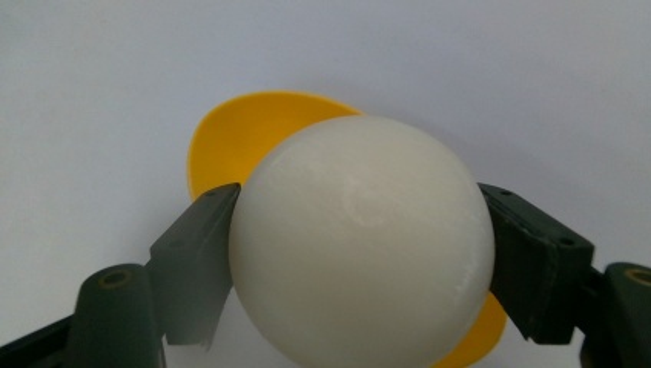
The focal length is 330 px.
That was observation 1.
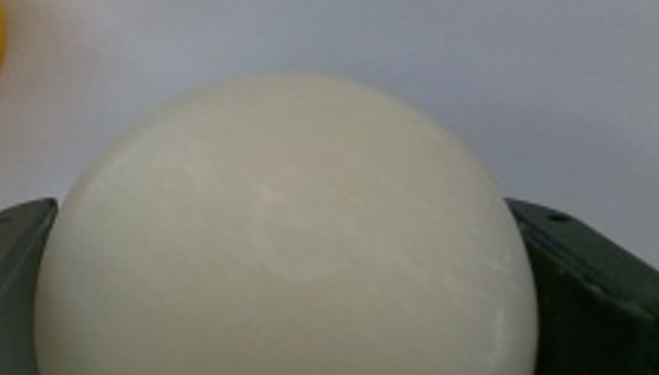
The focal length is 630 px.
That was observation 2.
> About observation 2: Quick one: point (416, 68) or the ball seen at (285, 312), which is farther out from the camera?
Point (416, 68).
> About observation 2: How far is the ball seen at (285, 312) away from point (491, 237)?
~26 mm.
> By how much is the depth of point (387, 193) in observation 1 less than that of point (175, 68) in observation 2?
109 mm.
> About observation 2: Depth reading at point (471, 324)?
~70 mm.
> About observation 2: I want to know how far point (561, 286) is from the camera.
~82 mm.
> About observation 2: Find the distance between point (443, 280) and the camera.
~69 mm.
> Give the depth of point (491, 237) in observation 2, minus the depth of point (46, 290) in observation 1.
-108 mm.
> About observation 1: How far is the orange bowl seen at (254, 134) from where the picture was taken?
~145 mm.
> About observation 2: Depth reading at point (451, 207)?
~73 mm.
